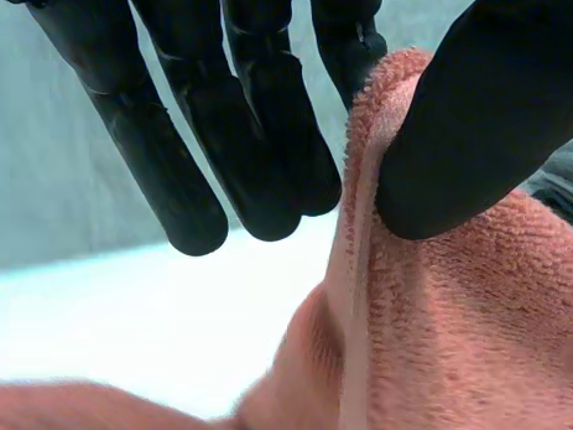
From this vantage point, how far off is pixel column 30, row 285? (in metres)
0.566
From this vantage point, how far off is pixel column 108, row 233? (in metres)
0.659
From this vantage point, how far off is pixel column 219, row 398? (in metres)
0.336
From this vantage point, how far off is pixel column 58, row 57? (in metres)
0.590
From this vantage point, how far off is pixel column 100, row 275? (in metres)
0.583
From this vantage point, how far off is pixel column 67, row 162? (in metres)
0.618
